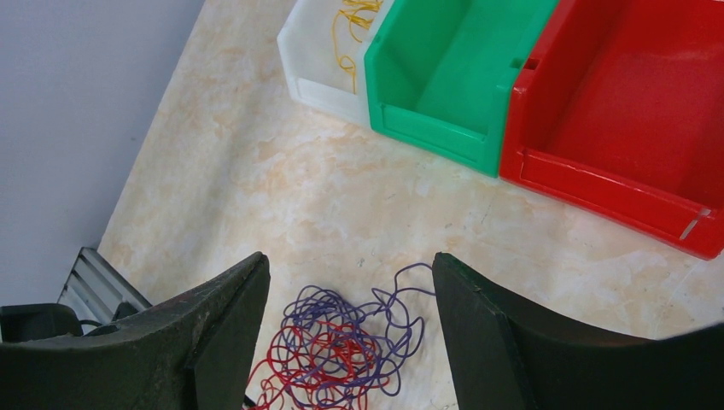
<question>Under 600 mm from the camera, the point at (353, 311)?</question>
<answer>Yes</answer>
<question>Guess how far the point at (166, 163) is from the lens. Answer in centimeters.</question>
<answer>That's 56.9 cm.</answer>
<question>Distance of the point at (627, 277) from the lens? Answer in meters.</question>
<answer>It's about 0.224 m away.</answer>
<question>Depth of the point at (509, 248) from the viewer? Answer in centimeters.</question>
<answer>Somewhere near 26.6 cm.</answer>
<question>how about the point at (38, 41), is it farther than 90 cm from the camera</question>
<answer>No</answer>
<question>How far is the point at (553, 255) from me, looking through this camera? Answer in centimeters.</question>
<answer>The camera is 24.9 cm from the point at (553, 255).</answer>
